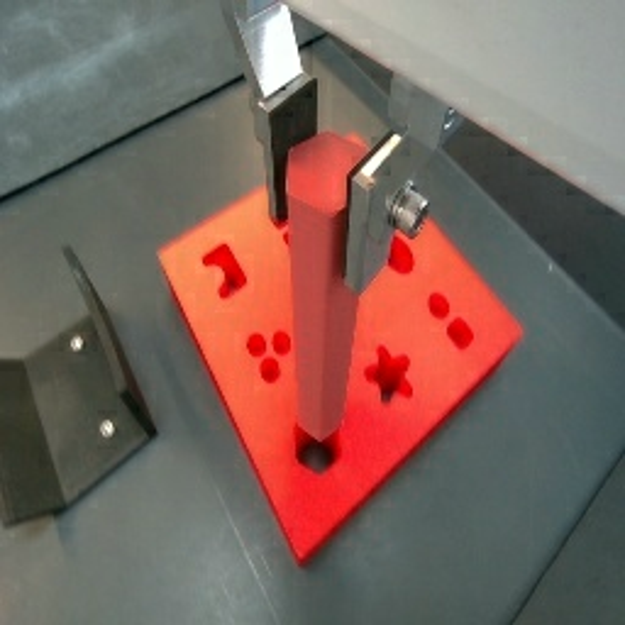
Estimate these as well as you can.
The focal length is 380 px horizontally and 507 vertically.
**Question:** Looking at this photo, what's the depth of the surface at (362, 79)? (in centimetres) Use a full sentence.
**Answer:** In camera coordinates, the surface at (362, 79) has a depth of 53.5 cm.

**Question:** What's the z-distance of the surface at (491, 240) from the camera? (in centimetres) Use a full sentence.
**Answer:** The estimated depth of the surface at (491, 240) from the camera is 42.0 cm.

**Question:** The star at (384, 374) or the point at (318, 306): which one is nearer the camera? Use a full sentence.
**Answer:** Depth-wise, of the star at (384, 374) and the point at (318, 306), the nearer is the point at (318, 306).

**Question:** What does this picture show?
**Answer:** A robot gripper holds a red hexagonal peg above a red board with variously shaped holes, on a dark grey surface with a black bracket off to the left.

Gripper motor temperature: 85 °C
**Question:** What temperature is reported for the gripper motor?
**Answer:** 85 °C

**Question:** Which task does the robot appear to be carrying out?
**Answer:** Inserting a peg into a hole

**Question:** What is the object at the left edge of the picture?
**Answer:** It is a dark, angled bracket with two screws in it.

